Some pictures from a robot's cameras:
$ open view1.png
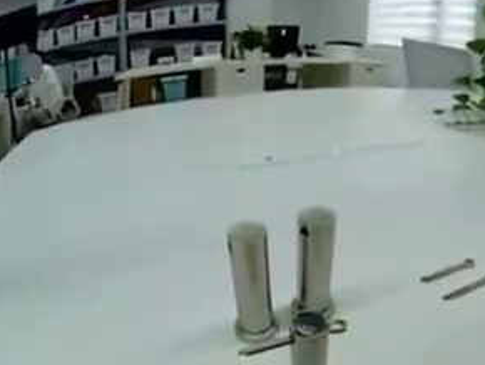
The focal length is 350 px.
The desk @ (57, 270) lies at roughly 262 millimetres from the camera.
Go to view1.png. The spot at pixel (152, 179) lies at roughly 427 millimetres from the camera.
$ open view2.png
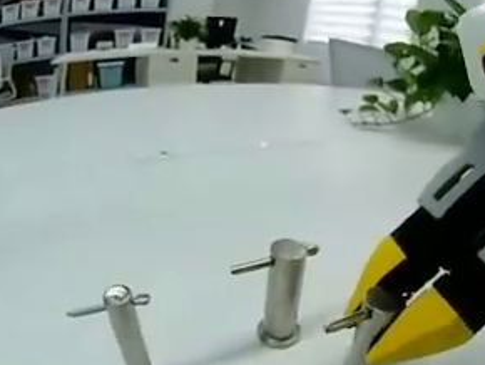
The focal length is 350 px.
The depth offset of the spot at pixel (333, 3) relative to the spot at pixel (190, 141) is 2987 millimetres.
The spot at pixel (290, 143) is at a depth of 568 millimetres.
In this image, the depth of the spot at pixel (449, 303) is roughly 117 millimetres.
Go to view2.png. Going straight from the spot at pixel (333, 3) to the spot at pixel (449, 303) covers 4088 millimetres.
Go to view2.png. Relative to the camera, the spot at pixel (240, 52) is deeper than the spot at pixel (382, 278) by 3029 millimetres.
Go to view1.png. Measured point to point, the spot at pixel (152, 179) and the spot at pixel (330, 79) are 3154 millimetres apart.
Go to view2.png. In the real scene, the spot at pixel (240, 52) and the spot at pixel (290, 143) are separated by 2861 millimetres, point to point.
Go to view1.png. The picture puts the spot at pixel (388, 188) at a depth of 360 millimetres.
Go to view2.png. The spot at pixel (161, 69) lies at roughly 2708 millimetres from the camera.
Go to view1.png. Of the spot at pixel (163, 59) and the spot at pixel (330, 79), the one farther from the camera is the spot at pixel (163, 59).
